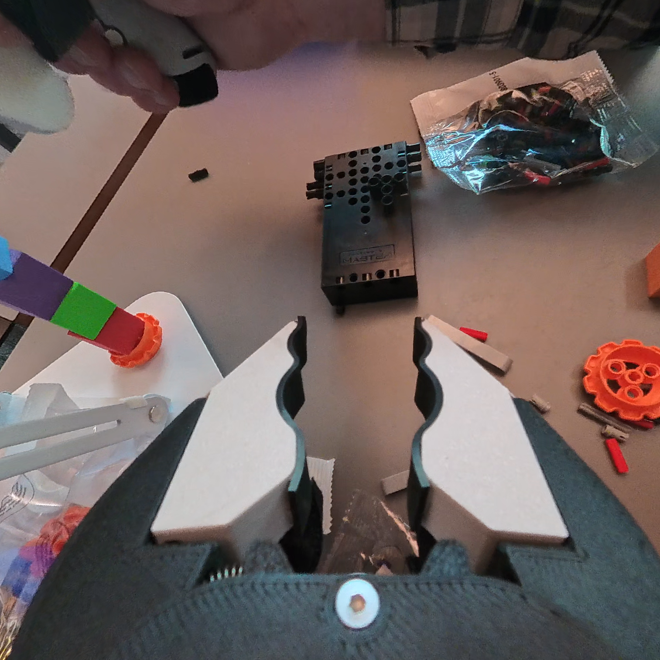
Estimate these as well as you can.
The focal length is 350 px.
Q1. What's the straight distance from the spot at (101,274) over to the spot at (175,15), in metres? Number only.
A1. 0.199

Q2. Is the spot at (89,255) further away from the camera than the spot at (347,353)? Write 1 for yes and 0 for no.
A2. 1

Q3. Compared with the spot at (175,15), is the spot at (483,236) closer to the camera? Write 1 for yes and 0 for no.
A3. 0

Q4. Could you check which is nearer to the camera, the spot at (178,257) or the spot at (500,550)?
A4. spot at (500,550)

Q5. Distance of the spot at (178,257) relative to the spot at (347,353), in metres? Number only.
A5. 0.165

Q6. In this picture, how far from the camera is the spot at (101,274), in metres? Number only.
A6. 0.312

